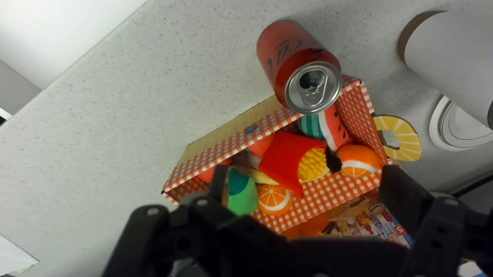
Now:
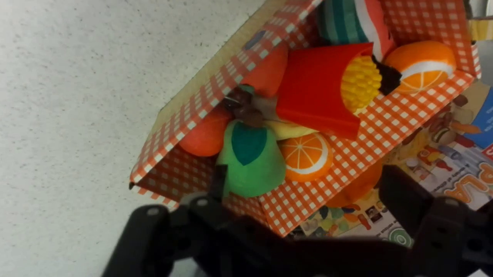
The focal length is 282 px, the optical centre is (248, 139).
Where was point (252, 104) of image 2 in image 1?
[247, 157]
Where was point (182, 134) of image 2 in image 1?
[198, 172]
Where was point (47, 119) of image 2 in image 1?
[120, 136]
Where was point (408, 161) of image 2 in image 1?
[349, 220]
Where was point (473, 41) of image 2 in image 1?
[388, 157]
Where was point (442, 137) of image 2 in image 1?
[375, 208]
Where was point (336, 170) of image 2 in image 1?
[292, 212]
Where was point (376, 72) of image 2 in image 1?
[324, 160]
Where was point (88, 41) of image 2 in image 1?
[158, 100]
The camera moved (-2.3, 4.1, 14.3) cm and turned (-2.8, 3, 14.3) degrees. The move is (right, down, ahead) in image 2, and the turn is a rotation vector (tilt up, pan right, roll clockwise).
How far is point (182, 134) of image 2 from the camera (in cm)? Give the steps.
Same point in image 1: (198, 172)
Lens distortion: small
Without the rotation = (198, 172) rotated by (2.8, -3, -14.3) degrees = (191, 172)
Parallax in y = 172 - 134 = 38 px
Pixels from centre = 172 - 139 = 33 px
Depth = (focal length · move down - pixels from centre · move ahead) / parallax = (282 · 4.1 - 33 · 14.3) / 38 = (1156.2 - 471.9) / 38 = 684.3 / 38 = 18.0 cm
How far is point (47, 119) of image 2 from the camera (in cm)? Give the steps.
Same point in image 1: (120, 136)
Lens distortion: small
Without the rotation = (120, 136) rotated by (2.8, -3, -14.3) degrees = (104, 156)
Parallax in x = 104 - 47 = 57 px
Pixels from centre = 104 - 248 = -144 px
Depth = (focal length · move right - pixels from centre · move ahead) / parallax = (282 · (-2.3) - (-144) · 14.3) / 57 = (-648.6 - (-2059.2)) / 57 = 1410.6 / 57 = 24.7 cm
